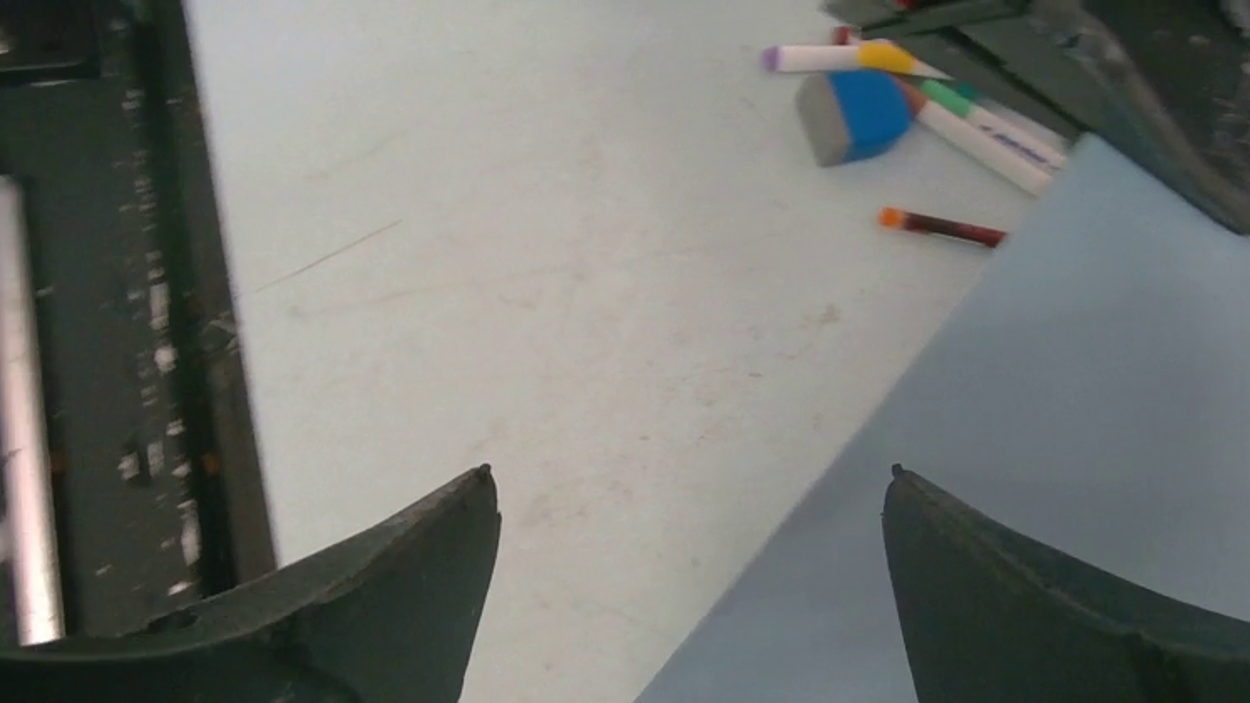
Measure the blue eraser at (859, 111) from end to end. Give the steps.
Real size: about 5.5 cm
Endpoints: (803, 125), (906, 100)
Size in the image = sqrt((906 - 803)^2 + (125 - 100)^2) = 106 px
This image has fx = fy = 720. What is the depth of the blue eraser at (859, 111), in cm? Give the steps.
Depth = focal length * real size / size in the image = 720 * 5.5 / 106 = 37.4 cm
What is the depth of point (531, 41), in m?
0.368
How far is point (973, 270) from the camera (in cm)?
38.9
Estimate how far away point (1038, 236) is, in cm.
13.1
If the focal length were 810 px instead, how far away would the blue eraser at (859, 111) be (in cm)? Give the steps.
Depth = focal length * real size / size in the image = 810 * 5.5 / 106 = 42.0 cm
